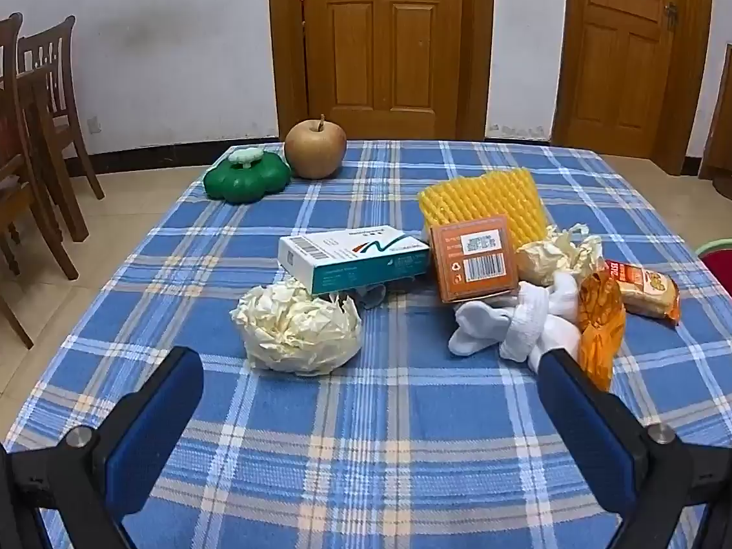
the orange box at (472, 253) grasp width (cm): 4.4
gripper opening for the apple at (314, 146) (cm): 6.9
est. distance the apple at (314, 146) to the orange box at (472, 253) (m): 0.255
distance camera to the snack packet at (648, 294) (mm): 235
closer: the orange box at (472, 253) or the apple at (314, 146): orange box
